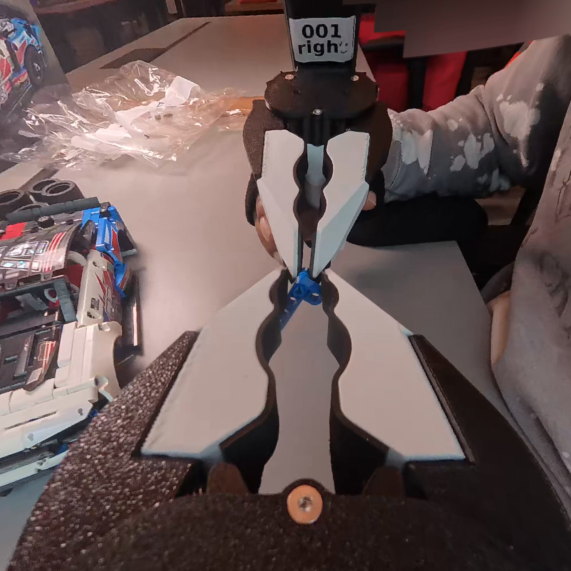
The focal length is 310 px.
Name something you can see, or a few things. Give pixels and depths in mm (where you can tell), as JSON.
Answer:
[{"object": "brick-built race car", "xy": [37, 335], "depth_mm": 233}, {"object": "grey table", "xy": [193, 223], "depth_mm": 411}, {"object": "thin blue bar", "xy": [289, 313]}]

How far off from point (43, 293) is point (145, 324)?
0.078 meters

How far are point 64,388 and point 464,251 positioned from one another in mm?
399

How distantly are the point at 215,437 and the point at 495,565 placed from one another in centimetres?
5.2

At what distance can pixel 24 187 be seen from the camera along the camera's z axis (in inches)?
20.15

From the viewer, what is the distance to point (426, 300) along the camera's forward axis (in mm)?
287

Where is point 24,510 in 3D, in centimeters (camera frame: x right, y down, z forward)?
(-16.3, 14.2, 19.8)

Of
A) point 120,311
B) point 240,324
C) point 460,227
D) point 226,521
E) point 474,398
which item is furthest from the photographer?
point 460,227

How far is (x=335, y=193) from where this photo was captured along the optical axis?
0.169m

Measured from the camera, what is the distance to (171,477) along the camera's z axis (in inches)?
2.31

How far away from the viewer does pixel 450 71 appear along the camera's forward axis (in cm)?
97.9

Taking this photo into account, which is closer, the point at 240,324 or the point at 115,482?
the point at 115,482

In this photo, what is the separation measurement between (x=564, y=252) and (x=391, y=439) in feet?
0.728

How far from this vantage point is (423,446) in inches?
2.39

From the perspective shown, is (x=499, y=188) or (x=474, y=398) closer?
(x=474, y=398)

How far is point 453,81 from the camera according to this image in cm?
99.9

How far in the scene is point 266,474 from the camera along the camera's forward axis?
19.7 centimetres

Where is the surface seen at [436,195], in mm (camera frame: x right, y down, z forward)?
(181, -106, 366)
